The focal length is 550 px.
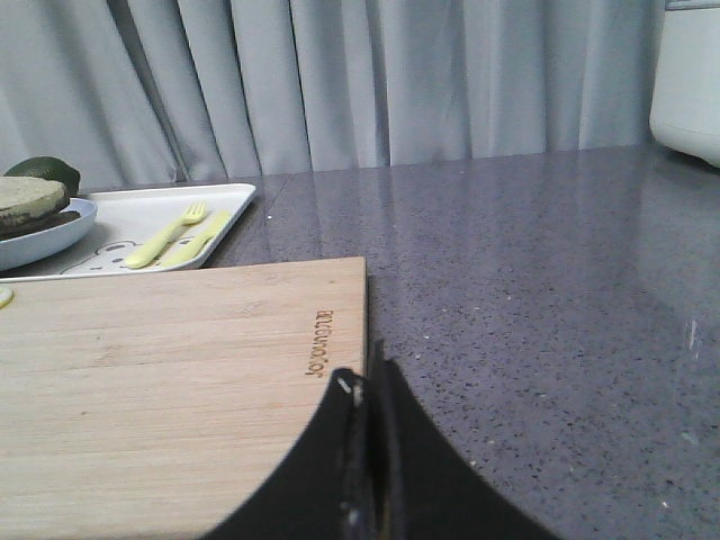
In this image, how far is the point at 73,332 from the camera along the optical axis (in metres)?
0.338

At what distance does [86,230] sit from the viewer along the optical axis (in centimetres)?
51.3

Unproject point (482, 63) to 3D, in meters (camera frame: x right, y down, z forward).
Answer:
(0.159, -0.244, 0.704)

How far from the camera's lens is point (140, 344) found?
0.318 meters

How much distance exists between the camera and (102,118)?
761 millimetres

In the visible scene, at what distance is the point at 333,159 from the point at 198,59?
0.215m

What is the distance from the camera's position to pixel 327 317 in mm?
326

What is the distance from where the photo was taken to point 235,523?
0.209 ft

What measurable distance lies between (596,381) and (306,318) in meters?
0.159

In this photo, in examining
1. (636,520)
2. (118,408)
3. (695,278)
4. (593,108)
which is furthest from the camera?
(593,108)

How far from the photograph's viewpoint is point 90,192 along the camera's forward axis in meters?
0.752

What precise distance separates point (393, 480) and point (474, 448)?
0.594ft

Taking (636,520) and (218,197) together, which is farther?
(218,197)

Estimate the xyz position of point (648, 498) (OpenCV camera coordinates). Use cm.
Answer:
(10.9, 9.0, 20.8)

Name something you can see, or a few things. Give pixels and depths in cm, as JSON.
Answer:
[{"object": "white appliance", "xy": [689, 79], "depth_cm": 58.0}, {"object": "tray", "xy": [147, 209], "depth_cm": 63.8}]

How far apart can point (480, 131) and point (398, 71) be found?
13.7cm

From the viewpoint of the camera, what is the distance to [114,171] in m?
0.784

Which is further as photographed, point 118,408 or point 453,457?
point 118,408
